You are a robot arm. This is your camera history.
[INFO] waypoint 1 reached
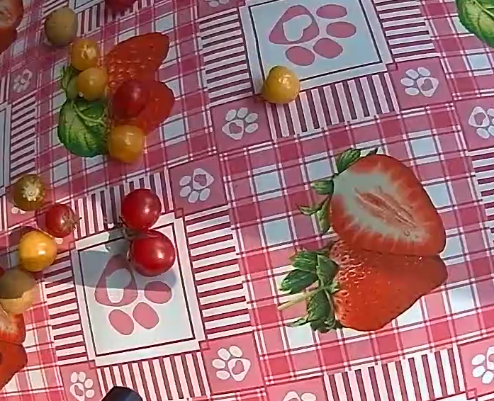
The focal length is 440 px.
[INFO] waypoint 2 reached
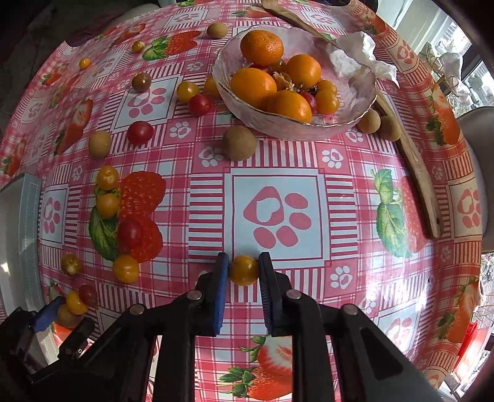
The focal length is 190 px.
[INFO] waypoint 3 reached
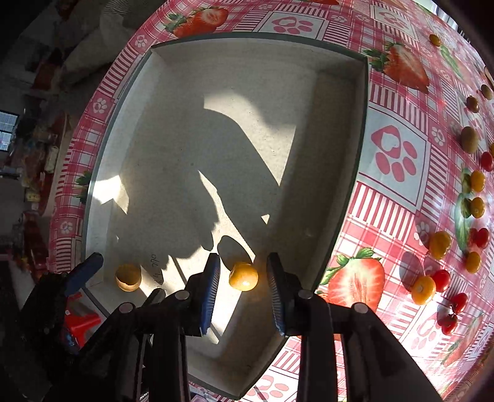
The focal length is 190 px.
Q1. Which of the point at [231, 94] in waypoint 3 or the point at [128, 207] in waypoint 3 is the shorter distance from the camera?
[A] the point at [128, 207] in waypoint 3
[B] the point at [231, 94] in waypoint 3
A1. [B] the point at [231, 94] in waypoint 3

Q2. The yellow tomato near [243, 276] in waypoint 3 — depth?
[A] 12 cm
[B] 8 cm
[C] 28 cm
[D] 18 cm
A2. [A] 12 cm

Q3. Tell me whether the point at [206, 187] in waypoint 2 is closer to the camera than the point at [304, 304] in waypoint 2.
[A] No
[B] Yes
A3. [A] No

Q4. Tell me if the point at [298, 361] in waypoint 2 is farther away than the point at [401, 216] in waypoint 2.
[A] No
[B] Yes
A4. [A] No

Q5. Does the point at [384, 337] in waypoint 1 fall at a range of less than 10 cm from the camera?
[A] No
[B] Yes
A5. [A] No

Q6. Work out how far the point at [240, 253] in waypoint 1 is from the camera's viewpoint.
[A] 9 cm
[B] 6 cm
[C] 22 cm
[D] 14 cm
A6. [C] 22 cm

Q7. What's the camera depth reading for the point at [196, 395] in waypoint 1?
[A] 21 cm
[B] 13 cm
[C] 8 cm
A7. [A] 21 cm

